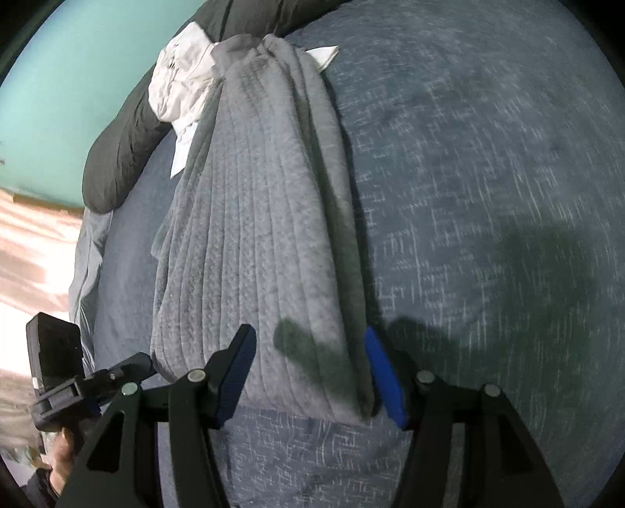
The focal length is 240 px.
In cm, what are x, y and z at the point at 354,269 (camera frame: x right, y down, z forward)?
(2.4, 0.1, 13.0)

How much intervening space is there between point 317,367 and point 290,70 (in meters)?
0.284

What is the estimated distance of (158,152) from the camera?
0.495m

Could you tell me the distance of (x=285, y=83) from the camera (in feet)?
0.603

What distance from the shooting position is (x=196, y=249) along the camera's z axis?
0.177m

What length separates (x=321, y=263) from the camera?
12.6 centimetres

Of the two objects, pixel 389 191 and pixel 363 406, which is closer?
pixel 363 406

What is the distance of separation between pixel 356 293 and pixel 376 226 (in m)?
0.040

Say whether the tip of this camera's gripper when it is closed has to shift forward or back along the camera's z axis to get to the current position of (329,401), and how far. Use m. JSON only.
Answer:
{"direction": "back", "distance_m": 0.022}

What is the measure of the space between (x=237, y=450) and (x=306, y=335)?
14.7 cm

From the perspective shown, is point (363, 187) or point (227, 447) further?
point (227, 447)

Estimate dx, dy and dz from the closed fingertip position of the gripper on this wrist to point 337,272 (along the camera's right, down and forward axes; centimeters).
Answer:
(1.4, -3.3, 0.2)

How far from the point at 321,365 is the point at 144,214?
51.7cm

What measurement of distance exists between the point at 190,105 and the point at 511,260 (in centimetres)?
51.5

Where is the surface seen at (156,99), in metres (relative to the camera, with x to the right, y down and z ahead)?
(-0.337, -0.368, 0.344)

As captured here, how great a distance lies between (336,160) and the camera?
151 millimetres

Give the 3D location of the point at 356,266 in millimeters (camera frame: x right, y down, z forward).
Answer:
(26, 0, 130)

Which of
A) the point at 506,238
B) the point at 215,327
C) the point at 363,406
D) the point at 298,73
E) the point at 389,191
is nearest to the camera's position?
the point at 506,238

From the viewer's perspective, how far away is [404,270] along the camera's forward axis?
0.388 ft

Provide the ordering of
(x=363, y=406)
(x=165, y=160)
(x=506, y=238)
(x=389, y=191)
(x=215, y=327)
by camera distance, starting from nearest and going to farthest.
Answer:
1. (x=506, y=238)
2. (x=363, y=406)
3. (x=389, y=191)
4. (x=215, y=327)
5. (x=165, y=160)

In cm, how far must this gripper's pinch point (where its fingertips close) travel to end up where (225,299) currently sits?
6.7

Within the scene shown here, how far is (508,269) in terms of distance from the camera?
0.278 ft

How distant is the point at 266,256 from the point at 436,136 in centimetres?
13.3

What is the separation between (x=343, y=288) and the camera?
128 mm

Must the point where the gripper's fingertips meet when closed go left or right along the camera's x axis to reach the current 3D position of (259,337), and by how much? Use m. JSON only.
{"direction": "left", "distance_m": 0.031}

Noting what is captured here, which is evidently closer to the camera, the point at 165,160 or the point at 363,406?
the point at 363,406

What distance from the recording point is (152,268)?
32.7 cm
